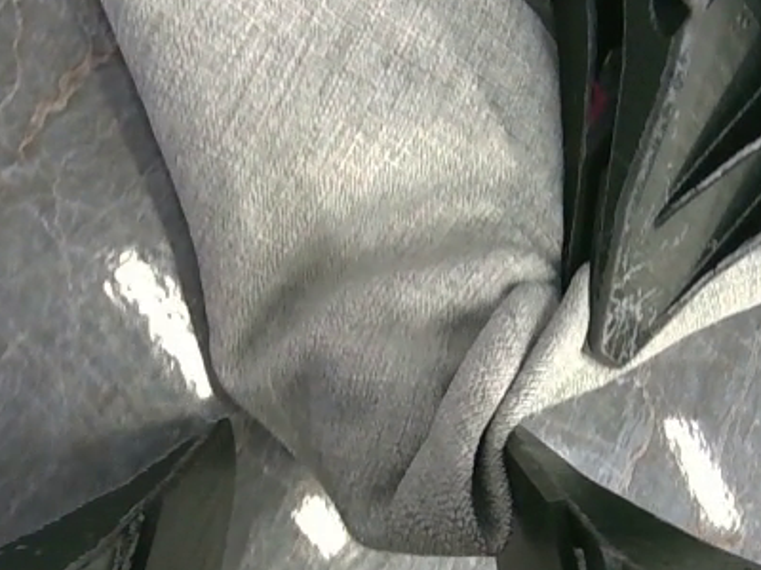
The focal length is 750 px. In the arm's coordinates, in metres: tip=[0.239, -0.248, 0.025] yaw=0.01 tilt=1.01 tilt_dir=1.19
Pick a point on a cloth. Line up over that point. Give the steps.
Cloth: at (345, 69)
Going straight down, the gripper lands at: (358, 440)
Gap right in the image ≈ -0.004 m
Gap up in the image ≈ 0.073 m
Image right, in the arm's axes = (cos(yaw), sin(yaw)) = (cos(0.01), sin(0.01)) = (1.000, 0.010)
Image up, in the arm's axes = (-sin(yaw), cos(yaw)) = (-0.010, 1.000)
Move = gap right × image right + gap up × image up = -0.004 × (1.000, 0.010) + 0.073 × (-0.010, 1.000) = (-0.005, 0.073) m
Target = tip + move = (0.239, -0.248) + (-0.005, 0.073) = (0.234, -0.175) m
Distance to move = √((-0.005)² + 0.073²) = 0.073 m
Lined up before the move (within 0.02 m)? 0.073 ≥ 0.02, so no
